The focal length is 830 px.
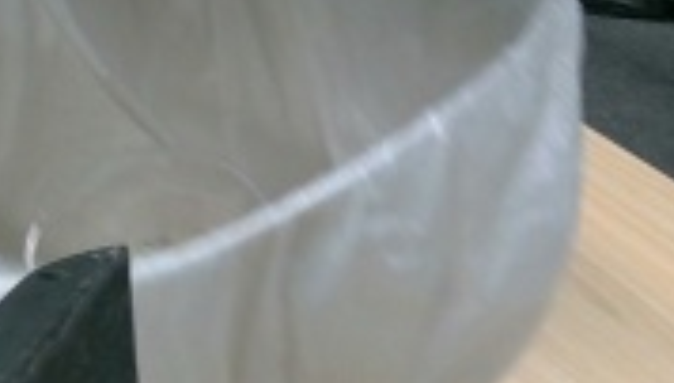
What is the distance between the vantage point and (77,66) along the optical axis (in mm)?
332

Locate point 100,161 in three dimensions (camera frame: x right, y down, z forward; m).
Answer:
(-0.104, -0.013, 0.367)

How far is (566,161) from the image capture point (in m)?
0.227

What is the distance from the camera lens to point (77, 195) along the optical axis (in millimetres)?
368

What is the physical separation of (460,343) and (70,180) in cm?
20.8

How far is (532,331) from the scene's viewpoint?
0.245m

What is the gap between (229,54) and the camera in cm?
36.4

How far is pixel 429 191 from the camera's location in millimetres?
191

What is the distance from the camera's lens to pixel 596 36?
1714mm

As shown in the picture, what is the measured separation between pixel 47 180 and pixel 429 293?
0.207 metres

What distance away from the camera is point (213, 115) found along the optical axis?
38.5 cm

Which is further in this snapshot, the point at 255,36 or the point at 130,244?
the point at 130,244

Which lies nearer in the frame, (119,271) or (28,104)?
(119,271)

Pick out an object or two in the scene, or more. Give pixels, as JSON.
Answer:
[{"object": "white bag", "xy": [176, 240]}]

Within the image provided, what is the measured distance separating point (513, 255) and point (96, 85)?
200mm

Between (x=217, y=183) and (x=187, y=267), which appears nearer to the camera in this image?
(x=187, y=267)

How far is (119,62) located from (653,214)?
0.332 metres

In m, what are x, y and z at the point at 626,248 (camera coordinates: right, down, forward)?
(0.171, 0.034, 0.482)
